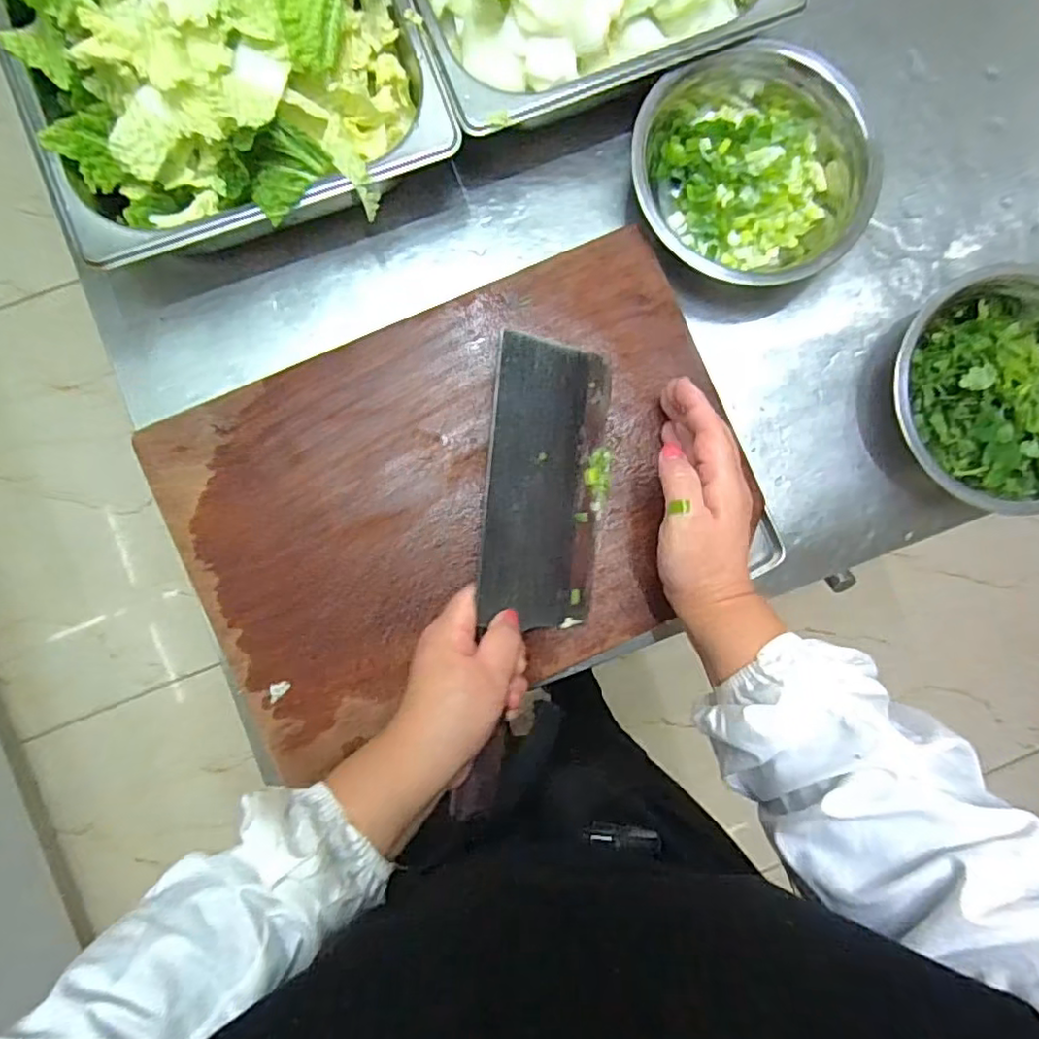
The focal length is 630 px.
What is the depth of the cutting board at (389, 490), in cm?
44.6
